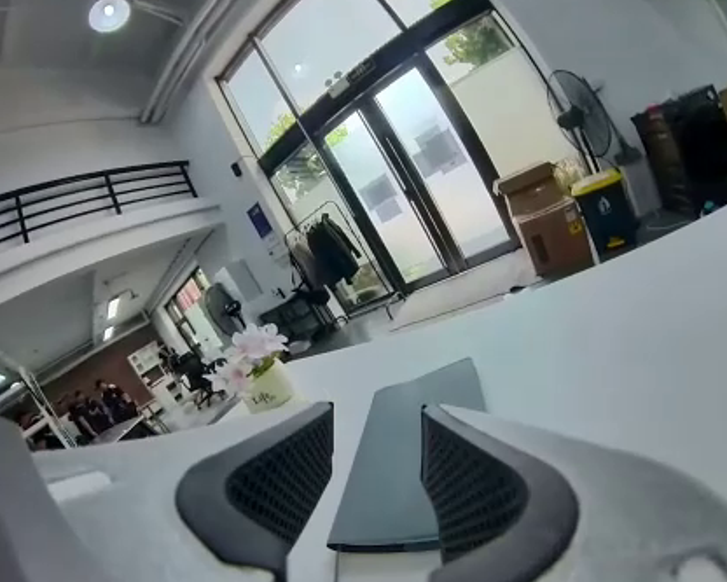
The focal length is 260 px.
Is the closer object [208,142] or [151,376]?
[208,142]

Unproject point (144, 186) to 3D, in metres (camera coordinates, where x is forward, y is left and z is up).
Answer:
(3.210, 3.347, 1.535)

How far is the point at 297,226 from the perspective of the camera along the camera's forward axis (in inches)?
138.15

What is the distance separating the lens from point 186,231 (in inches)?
135.04

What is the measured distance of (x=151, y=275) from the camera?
4.513 meters

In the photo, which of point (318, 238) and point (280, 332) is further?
point (280, 332)

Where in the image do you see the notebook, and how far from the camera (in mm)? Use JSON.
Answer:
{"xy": [427, 392], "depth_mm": 331}

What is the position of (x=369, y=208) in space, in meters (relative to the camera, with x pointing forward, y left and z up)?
(3.201, -0.071, 1.024)

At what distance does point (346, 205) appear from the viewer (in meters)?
3.223

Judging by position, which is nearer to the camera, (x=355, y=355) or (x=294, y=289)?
(x=355, y=355)

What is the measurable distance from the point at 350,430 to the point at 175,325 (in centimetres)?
686.7

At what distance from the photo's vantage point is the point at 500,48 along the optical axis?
1862mm

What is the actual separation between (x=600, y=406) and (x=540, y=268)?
2111mm

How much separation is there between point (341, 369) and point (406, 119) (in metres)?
2.955

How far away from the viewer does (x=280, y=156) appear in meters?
3.337

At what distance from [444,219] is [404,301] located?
1.124m

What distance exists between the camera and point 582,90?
151.4 cm

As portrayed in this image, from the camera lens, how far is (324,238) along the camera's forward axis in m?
2.939
